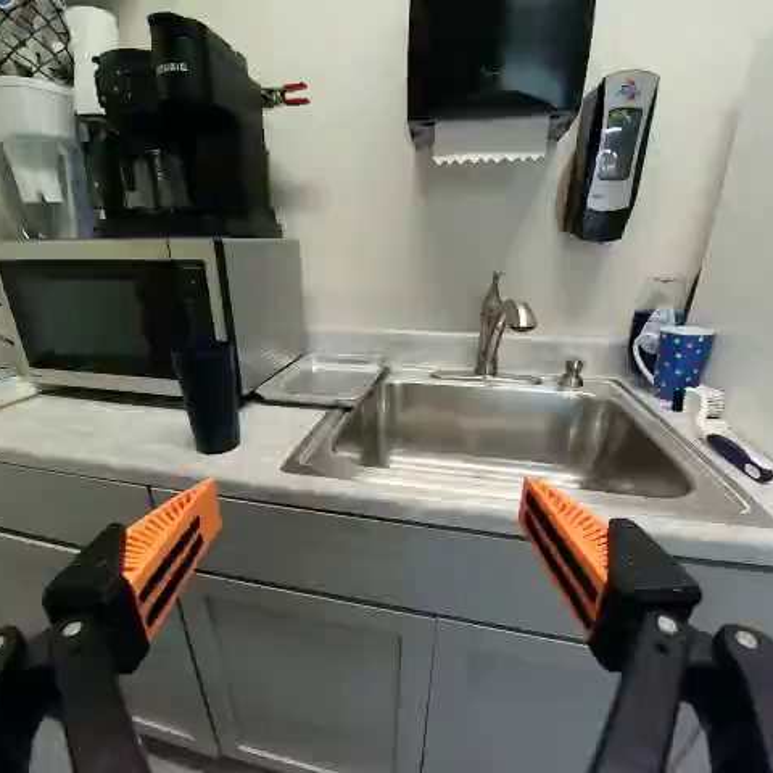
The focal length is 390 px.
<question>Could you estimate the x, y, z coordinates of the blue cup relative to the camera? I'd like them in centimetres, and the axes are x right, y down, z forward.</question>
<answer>[62.3, -11.1, 74.3]</answer>
